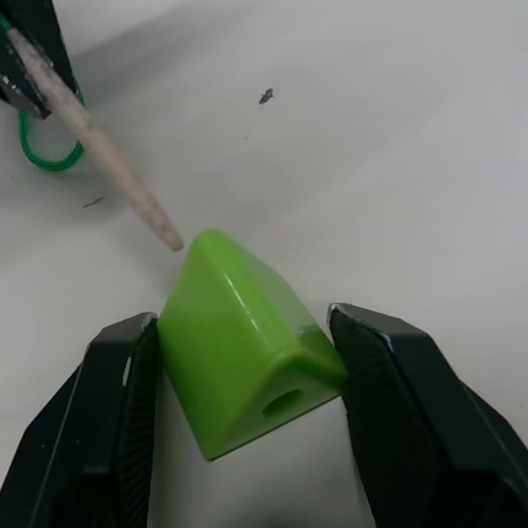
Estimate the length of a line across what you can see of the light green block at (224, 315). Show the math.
True span ≈ 3.7 cm
Endpoints: (189, 248), (282, 424)
Span in pixels = sqrt((282 - 189)^2 + (424 - 248)^2) = 199 px
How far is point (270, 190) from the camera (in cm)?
12.0
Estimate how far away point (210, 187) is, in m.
0.12
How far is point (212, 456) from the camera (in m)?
0.09
